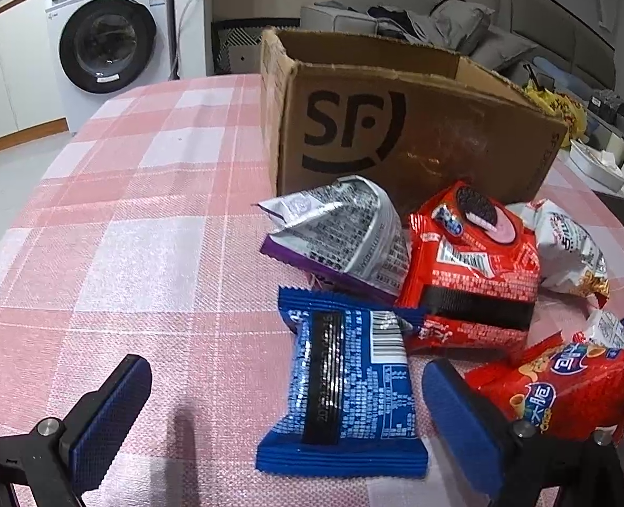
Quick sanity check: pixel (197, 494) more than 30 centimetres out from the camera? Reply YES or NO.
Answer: NO.
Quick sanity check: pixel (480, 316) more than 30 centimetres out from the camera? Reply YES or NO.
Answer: NO.
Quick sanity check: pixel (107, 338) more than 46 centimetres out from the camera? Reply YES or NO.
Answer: NO.
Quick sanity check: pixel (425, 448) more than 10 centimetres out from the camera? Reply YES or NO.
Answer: YES.
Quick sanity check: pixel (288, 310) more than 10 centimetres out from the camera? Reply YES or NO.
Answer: YES.
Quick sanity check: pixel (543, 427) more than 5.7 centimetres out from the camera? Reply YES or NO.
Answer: YES.
